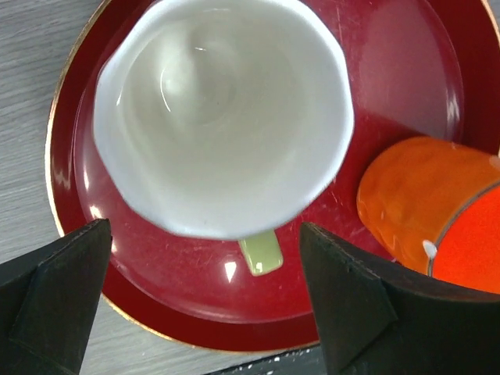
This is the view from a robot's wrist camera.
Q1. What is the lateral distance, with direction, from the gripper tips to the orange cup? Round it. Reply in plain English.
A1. The lateral offset of the orange cup from the gripper fingertips is 13 cm right.

